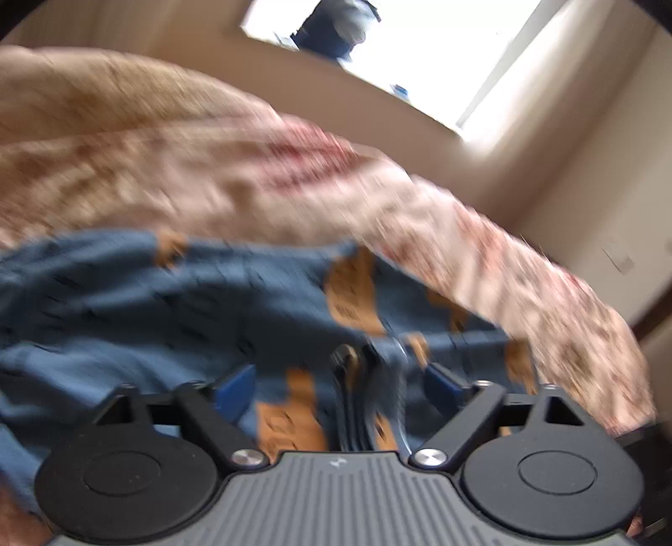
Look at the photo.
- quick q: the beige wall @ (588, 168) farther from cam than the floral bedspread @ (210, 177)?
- Yes
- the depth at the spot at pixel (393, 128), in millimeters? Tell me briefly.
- Relative to the camera, the spot at pixel (393, 128) sits at a depth of 1449 mm.
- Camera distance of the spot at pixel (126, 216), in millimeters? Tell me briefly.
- The distance from the camera to the spot at pixel (126, 216) is 163 mm.
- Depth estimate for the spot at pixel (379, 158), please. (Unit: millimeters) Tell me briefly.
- The distance between the lens and the spot at pixel (379, 158) is 396 mm.
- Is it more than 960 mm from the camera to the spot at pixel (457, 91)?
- Yes
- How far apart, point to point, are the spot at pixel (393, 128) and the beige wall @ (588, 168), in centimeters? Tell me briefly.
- As the crow flies, the spot at pixel (393, 128) to the beige wall @ (588, 168) is 114.2 cm.
